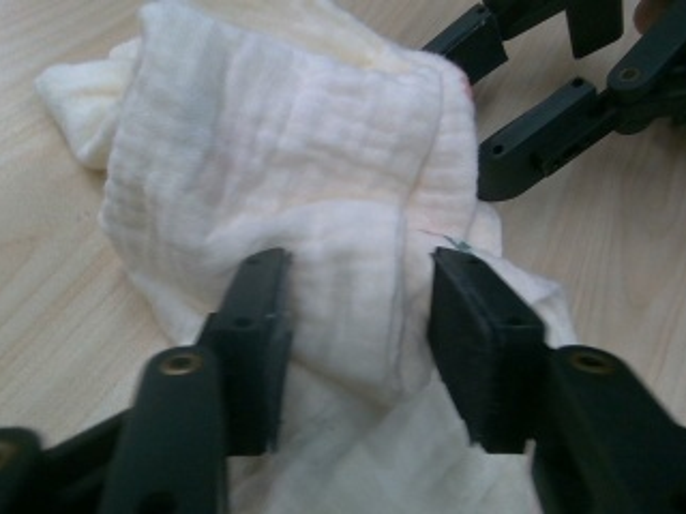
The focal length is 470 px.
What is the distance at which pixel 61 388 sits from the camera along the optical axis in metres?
0.11

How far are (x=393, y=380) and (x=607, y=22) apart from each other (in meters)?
0.18

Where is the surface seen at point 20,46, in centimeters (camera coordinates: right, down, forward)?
(-11.9, -7.8, 16.3)

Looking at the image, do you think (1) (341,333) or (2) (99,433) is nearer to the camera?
(2) (99,433)

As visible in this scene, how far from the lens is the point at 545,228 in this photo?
17.5cm

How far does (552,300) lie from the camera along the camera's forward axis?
128 millimetres

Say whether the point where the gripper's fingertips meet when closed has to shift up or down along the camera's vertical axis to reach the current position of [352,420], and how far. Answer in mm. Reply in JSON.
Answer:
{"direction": "down", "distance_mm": 26}

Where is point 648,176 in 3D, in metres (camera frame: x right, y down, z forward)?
(0.128, -0.034, 0.203)

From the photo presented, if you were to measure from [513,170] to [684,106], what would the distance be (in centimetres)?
4.9

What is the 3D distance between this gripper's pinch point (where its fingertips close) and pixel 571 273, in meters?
0.09

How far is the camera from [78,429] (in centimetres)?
10.9

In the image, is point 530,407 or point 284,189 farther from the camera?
point 284,189

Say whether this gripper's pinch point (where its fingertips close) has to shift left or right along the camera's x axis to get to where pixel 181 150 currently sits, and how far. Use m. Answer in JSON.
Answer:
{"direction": "left", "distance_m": 0.037}

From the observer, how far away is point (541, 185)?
0.19 m

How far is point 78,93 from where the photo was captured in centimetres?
14.3

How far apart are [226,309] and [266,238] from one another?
26 mm

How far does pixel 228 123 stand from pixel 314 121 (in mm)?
19

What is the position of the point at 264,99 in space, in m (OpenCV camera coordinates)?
(-0.018, -0.035, 0.103)

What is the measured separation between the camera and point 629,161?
0.20m

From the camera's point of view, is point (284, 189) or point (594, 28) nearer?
point (284, 189)

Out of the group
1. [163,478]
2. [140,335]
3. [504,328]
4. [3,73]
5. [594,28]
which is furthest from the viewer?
[594,28]

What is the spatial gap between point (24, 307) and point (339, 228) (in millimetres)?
90

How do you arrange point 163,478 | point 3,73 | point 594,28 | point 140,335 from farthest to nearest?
point 594,28 → point 3,73 → point 140,335 → point 163,478

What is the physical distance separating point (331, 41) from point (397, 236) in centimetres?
6.6

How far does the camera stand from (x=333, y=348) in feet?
0.30

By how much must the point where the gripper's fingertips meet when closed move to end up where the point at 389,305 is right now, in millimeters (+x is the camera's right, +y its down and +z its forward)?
(6, 2, -21)

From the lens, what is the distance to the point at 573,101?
0.458 feet
